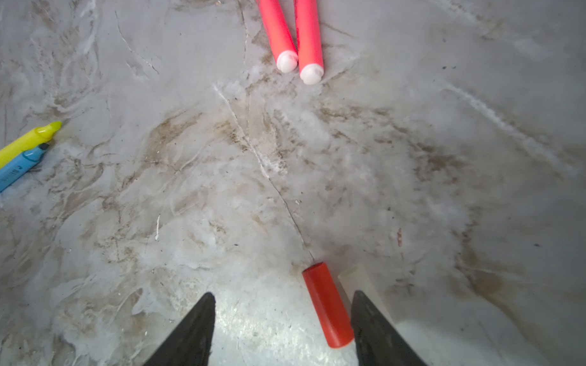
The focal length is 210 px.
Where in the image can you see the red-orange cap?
(327, 304)

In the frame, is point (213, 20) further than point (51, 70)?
No

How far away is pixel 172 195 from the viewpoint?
170mm

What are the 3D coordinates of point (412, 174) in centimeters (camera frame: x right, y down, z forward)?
(6.7, -0.5, 12.5)

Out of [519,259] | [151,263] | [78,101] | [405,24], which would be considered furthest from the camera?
[78,101]

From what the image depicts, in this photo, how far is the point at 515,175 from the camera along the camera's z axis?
113 millimetres

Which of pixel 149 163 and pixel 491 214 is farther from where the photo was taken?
pixel 149 163

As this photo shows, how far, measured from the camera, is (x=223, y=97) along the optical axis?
0.542 ft

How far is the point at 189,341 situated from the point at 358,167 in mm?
113

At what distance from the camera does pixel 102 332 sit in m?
0.18

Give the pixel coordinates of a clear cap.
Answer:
(354, 277)

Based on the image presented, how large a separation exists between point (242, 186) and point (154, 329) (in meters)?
0.13

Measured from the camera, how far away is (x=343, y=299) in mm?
128

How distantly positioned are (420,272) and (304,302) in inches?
2.67

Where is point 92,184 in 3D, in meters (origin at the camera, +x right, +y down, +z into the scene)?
(-0.194, 0.001, 0.197)

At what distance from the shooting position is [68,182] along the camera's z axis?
0.678 ft

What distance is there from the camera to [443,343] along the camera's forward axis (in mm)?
114

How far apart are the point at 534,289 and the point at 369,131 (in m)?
0.10

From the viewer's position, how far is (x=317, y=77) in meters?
0.14
